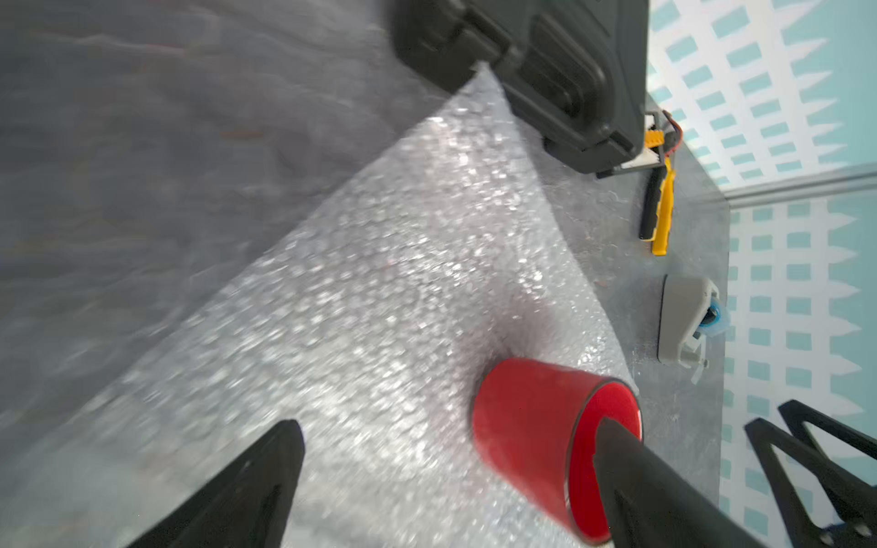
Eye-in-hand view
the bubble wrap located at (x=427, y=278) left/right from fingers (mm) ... 9 to the left
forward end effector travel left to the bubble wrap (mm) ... 121
